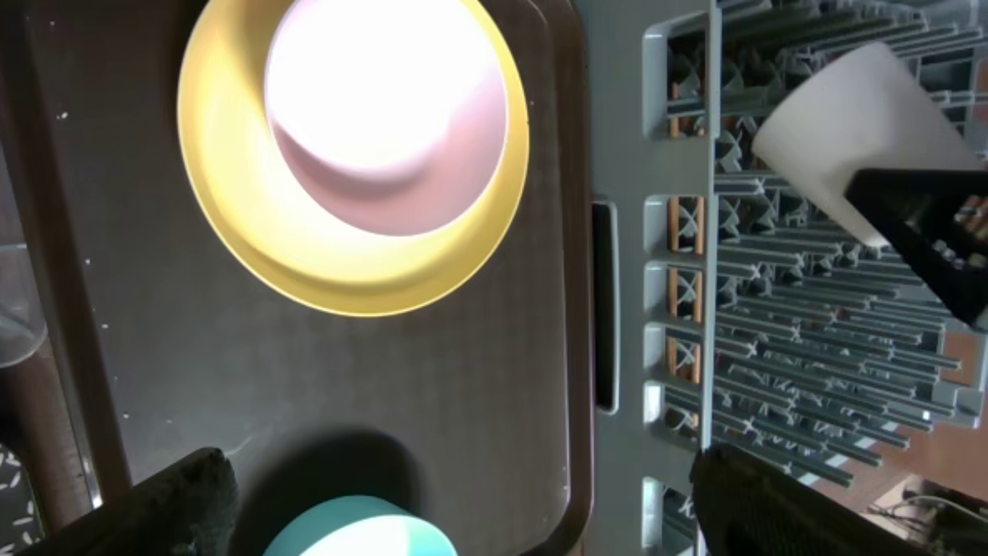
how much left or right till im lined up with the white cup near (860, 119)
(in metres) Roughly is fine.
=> From here, 0.20m to the right.
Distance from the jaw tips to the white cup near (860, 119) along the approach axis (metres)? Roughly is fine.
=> The white cup near (860, 119) is 0.21m ahead.
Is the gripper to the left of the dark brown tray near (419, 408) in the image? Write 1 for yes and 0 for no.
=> 0
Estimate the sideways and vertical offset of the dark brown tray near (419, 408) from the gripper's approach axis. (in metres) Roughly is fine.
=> Shift 0.02m to the left and 0.14m down.
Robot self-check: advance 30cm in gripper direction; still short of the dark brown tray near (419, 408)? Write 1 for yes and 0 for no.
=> 0
